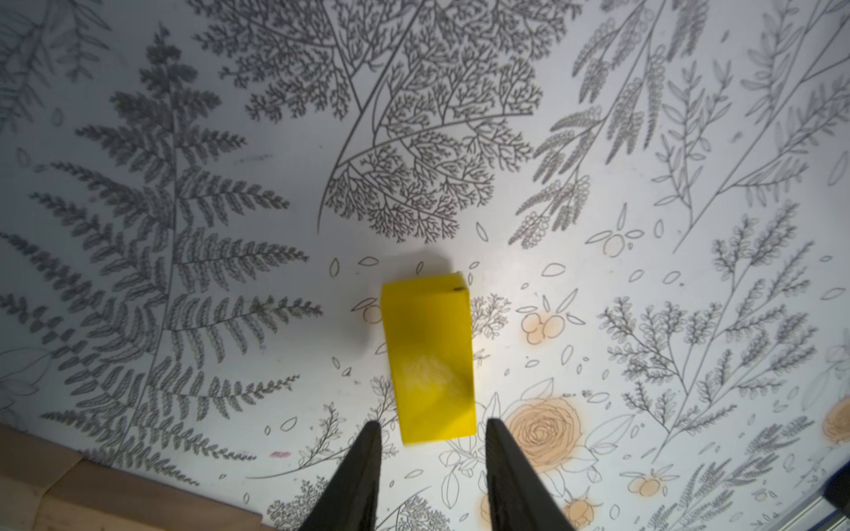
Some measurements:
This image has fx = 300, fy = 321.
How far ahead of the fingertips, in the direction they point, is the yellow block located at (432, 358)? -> about 1.1 cm
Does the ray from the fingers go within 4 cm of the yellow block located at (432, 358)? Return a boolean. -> true
